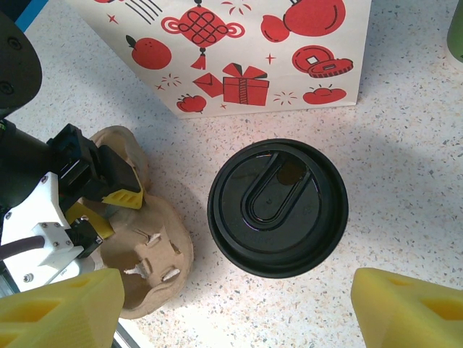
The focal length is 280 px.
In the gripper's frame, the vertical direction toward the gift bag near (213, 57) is up.
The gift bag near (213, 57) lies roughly 20.8 cm from the fingertips.
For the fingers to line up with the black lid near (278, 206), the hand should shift 2.6 cm right.
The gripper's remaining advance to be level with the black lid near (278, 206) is 7.5 cm.
